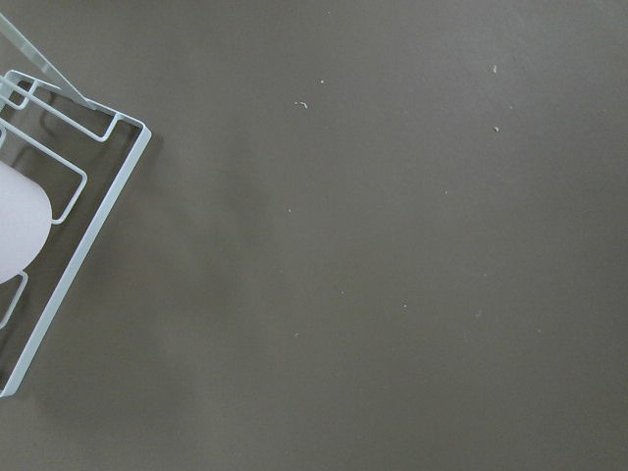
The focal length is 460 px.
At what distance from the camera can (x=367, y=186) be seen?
0.370 meters

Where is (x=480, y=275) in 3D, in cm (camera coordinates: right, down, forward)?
(12.8, 2.9, 35.4)

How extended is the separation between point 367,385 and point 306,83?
251 mm

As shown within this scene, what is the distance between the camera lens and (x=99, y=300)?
1.157 feet

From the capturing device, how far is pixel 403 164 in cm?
37.4

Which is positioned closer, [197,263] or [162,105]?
[197,263]

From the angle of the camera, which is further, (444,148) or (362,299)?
(444,148)

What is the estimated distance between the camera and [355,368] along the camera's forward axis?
34.0 cm

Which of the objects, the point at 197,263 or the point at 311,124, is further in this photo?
the point at 311,124

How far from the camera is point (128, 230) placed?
0.365 metres

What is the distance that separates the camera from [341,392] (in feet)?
1.103

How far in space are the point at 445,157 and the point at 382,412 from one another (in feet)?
0.678

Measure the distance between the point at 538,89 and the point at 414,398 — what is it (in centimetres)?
27.6

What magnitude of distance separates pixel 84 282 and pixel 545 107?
401mm

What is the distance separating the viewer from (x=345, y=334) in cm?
34.5

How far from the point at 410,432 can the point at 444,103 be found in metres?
0.263

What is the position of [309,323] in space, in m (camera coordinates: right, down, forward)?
(-0.004, 0.065, 0.347)

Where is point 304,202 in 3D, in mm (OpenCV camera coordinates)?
(-8, -29, 368)

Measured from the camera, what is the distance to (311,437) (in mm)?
330

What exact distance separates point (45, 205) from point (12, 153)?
0.142m

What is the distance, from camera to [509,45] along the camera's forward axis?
397 millimetres
